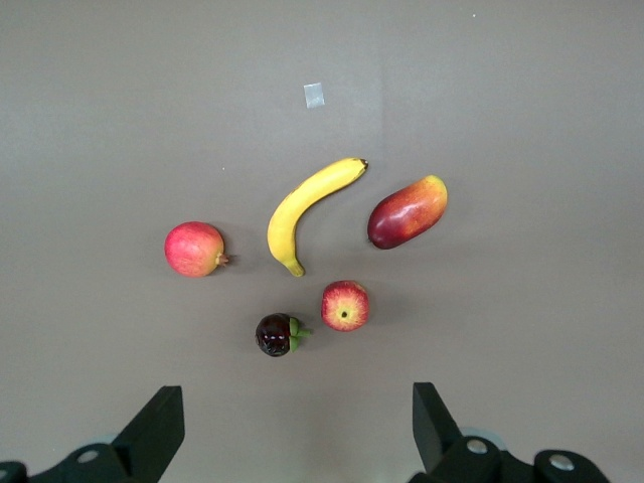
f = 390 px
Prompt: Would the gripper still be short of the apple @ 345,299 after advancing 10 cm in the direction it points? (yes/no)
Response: yes

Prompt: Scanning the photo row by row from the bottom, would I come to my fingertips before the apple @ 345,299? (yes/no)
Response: yes

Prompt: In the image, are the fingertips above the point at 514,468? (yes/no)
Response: yes

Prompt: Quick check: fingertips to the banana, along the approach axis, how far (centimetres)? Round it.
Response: 37

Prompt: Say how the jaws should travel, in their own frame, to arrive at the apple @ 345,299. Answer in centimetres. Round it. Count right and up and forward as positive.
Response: 4, -4, 36

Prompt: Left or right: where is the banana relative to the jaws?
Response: right

